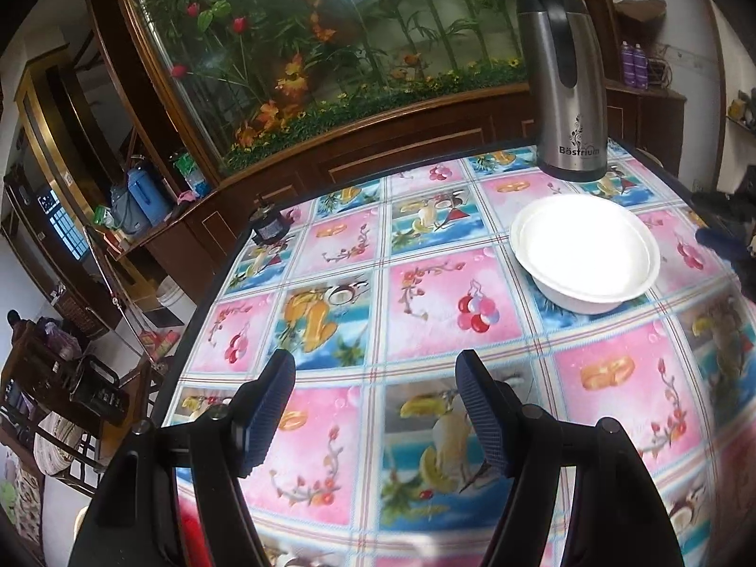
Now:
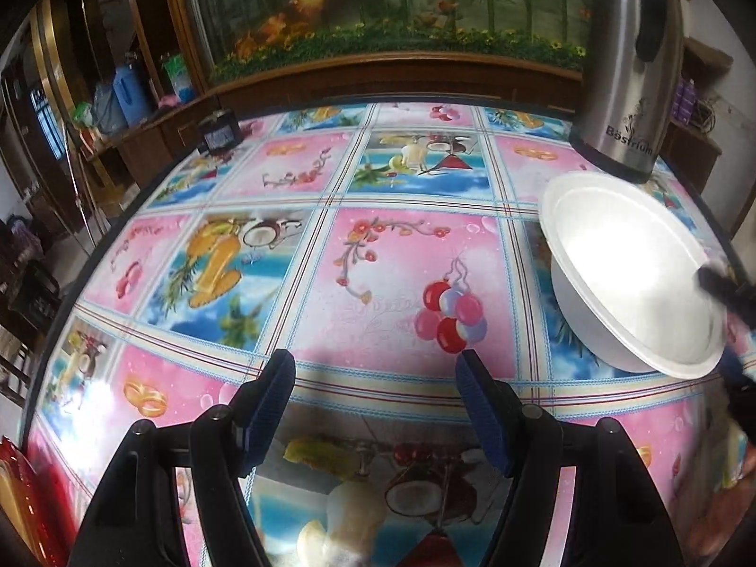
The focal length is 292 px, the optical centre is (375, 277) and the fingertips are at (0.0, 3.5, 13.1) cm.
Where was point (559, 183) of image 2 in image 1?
[524, 212]
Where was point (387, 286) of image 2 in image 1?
[436, 307]
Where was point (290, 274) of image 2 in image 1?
[372, 315]
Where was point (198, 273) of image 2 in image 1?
[302, 330]
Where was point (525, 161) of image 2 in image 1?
[506, 196]
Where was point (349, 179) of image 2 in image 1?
[389, 245]
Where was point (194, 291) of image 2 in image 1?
[304, 342]
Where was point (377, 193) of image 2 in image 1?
[412, 251]
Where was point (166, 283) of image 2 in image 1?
[276, 342]
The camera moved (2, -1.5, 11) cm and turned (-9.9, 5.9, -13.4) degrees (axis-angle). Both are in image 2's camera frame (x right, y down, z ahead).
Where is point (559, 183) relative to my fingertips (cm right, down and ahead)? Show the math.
Match in image 1: (524, 212)
Lens distortion: too large to triangulate
Depth: about 14.2 cm
Right of the camera: about 11.0 cm
Down from the camera: about -5.6 cm
From the fingertips = (right, down, depth) - fingertips = (11.0, -5.6, 14.2) - (0.0, 3.5, 13.1) = (11.0, -9.1, 1.1) cm
Between the fingers? no
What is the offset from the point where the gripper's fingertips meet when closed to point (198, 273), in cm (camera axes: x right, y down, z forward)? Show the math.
Match in image 1: (302, 330)
Lens distortion: too large to triangulate
Depth: about 19.8 cm
Right of the camera: about -13.8 cm
Down from the camera: about -0.3 cm
From the fingertips = (right, down, depth) - fingertips = (-13.8, -0.3, 19.8) - (0.0, 3.5, 13.1) = (-13.8, -3.8, 6.7) cm
Between the fingers? no
